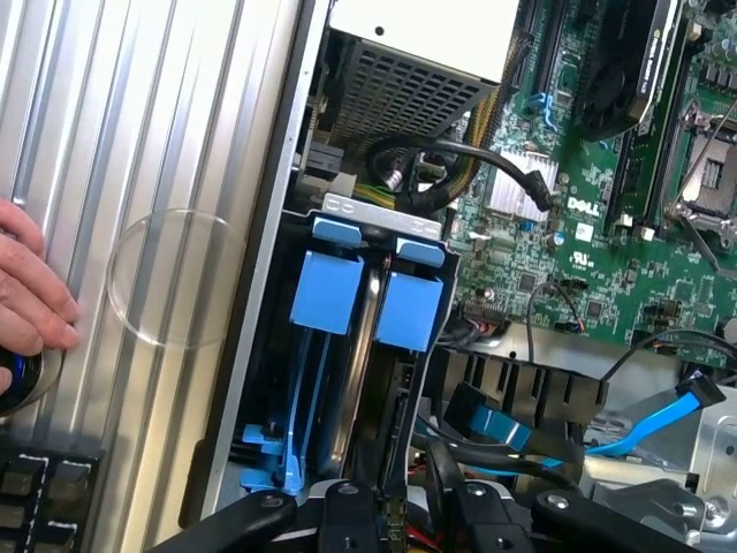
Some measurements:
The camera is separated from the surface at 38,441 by 0.29 m.
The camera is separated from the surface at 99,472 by 0.30 m.
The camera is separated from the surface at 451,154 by 0.27 m.
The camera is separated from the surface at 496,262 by 0.32 m.
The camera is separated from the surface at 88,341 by 0.30 m.
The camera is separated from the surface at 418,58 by 0.16 m.
